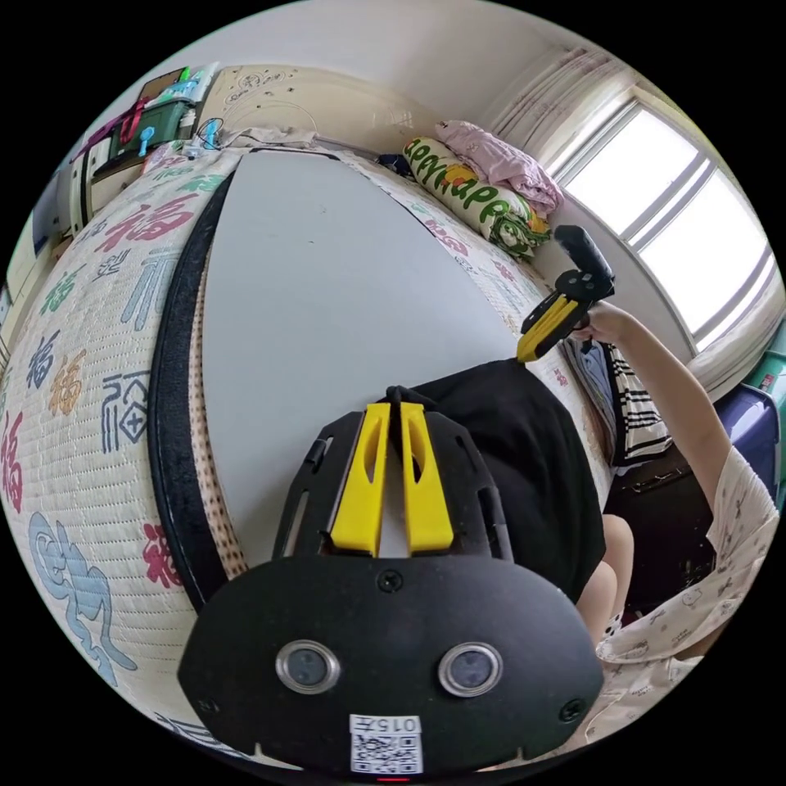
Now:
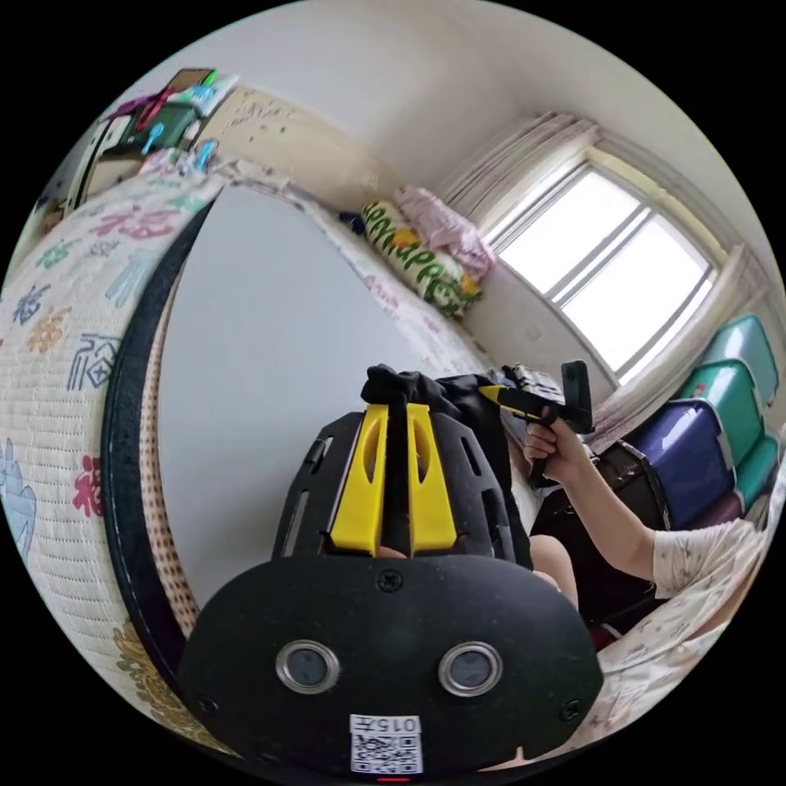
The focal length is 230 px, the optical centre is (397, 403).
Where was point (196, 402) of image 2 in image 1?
[258, 438]
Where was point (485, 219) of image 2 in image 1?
[543, 151]
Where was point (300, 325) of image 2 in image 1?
[367, 298]
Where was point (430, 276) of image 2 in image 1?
[494, 214]
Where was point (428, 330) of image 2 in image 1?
[503, 278]
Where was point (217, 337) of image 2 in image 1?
[267, 338]
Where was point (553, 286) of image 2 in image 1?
[627, 228]
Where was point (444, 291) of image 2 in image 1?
[511, 230]
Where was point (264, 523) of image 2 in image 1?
hidden
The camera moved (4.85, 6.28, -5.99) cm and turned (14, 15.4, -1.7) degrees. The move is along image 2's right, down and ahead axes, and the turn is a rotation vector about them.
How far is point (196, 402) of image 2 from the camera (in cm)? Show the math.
Match in image 1: (258, 438)
Lens distortion: too large to triangulate
Estimated depth ≈ 18.4 cm
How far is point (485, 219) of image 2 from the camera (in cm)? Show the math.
Match in image 1: (543, 151)
Lens distortion: too large to triangulate
Estimated depth ≈ 161.9 cm
